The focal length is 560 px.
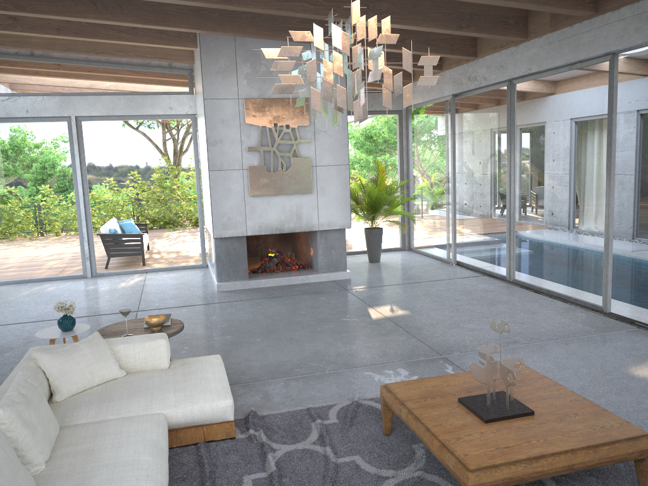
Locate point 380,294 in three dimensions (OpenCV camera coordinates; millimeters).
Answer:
(749, 682, 7419)

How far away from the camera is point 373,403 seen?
4.08 metres

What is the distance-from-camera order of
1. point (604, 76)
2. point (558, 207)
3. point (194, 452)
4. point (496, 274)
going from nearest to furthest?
point (194, 452), point (604, 76), point (558, 207), point (496, 274)

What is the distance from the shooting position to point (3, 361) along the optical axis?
211 inches

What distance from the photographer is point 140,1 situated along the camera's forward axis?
265 inches

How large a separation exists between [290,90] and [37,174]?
8.11 metres

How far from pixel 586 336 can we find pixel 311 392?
2.81 m

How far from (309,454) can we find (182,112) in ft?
24.5

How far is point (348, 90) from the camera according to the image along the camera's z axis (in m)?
2.56

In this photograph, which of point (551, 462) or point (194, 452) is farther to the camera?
point (194, 452)

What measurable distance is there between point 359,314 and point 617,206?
293 inches

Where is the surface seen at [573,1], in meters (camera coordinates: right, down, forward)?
(2.49, -2.41, 5.61)

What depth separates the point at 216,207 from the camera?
7.86 metres

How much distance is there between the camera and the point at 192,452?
11.4 ft

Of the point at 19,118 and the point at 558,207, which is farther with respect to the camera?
the point at 19,118

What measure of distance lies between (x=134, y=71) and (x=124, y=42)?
1.63 metres

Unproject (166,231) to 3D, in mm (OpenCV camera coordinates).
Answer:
(-2759, -193, 9805)

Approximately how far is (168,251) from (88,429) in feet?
22.7

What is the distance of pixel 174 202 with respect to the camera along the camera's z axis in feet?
32.1

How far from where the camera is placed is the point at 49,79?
29.6ft

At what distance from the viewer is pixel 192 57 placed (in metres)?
9.01

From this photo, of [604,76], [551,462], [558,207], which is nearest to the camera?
[551,462]

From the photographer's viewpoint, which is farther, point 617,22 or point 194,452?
point 617,22
